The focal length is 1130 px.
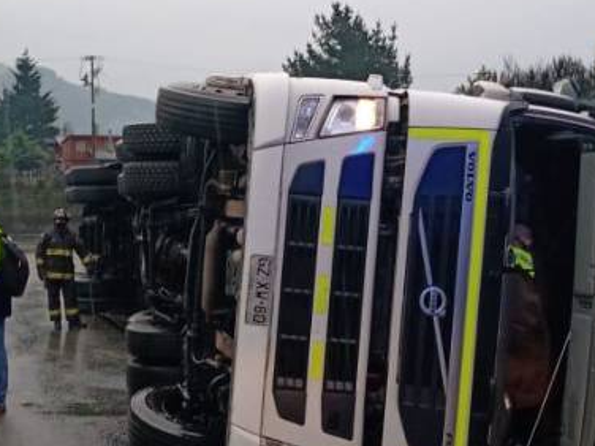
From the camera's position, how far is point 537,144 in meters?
7.36

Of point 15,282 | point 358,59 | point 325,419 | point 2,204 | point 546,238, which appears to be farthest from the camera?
point 2,204

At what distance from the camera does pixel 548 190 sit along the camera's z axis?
740 cm

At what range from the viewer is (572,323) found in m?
6.98

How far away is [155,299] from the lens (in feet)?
29.8

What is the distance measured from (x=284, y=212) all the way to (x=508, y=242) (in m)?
1.18

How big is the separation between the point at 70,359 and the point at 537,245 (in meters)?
6.50

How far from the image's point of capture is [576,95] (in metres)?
6.73

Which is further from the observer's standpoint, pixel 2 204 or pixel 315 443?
pixel 2 204

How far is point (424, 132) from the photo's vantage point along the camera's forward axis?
5846 mm

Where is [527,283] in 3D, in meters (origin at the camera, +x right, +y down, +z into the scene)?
(1.42, 0.38, 7.11)

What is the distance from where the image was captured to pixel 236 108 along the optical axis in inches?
253

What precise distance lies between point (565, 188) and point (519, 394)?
1.38m

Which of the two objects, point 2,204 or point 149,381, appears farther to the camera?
point 2,204

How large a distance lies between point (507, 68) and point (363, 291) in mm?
15364

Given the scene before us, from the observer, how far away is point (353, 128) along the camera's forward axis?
231 inches

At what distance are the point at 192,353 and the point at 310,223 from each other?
140cm

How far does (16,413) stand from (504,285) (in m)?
4.78

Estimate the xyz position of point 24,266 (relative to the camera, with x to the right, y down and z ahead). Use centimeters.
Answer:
(-223, 36, 910)

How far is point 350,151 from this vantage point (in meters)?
5.83

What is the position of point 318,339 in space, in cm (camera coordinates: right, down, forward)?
(11, 59, 578)

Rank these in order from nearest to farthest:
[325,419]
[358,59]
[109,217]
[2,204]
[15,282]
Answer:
[325,419] < [15,282] < [109,217] < [358,59] < [2,204]

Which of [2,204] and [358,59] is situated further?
[2,204]
